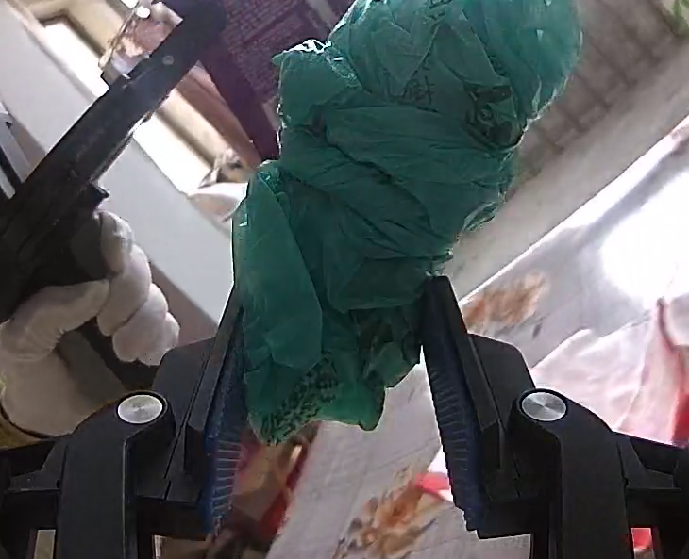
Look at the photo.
Prompt: What depth does the camera see the spot at (x=441, y=544) at? I need it in cm.
Response: About 42.2 cm.

Prompt: Out of the spot at (x=492, y=44) and the spot at (x=0, y=457), which one is the farther away?
Response: The spot at (x=492, y=44) is more distant.

Prompt: Measure how far the spot at (x=536, y=238) and the green plastic bag @ (x=398, y=159) are from each other. I need it in cm. (Use none if it's out of view.)
Response: Somewhere around 204.8 cm.

